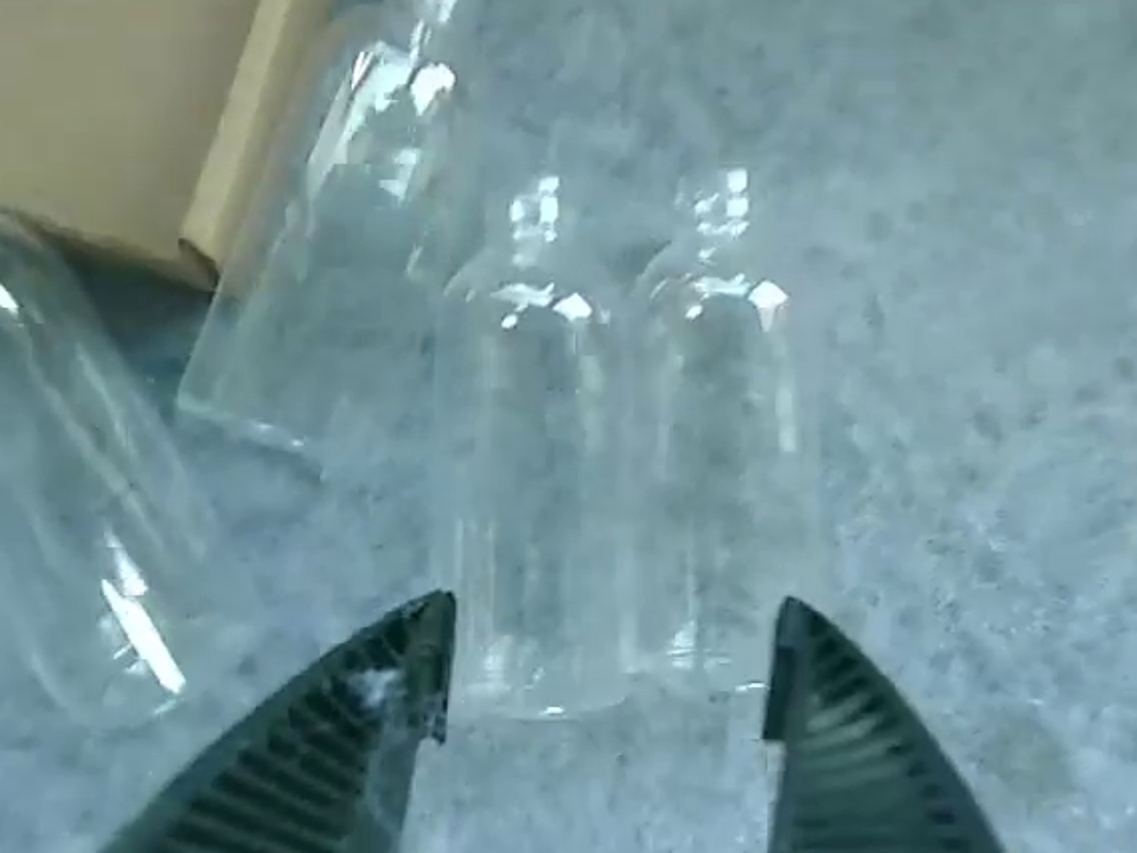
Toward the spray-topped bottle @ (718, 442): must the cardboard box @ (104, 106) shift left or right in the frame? right
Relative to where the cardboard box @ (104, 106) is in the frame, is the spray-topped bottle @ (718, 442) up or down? down
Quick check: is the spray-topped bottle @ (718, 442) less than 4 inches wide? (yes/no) yes
